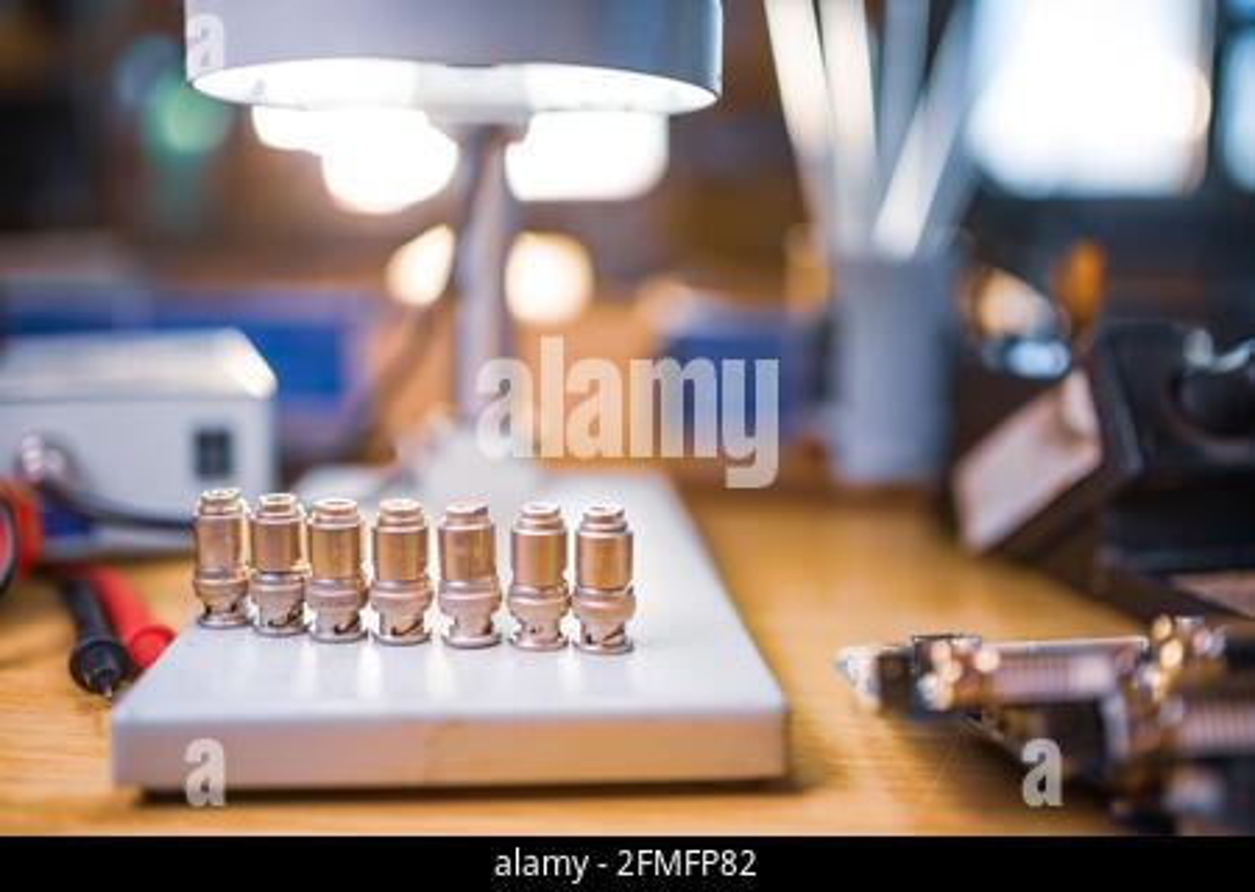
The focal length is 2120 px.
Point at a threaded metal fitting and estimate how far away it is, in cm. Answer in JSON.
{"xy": [539, 578], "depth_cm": 42.4}
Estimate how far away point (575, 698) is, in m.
0.400
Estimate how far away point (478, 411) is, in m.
0.617
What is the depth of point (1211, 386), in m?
0.524
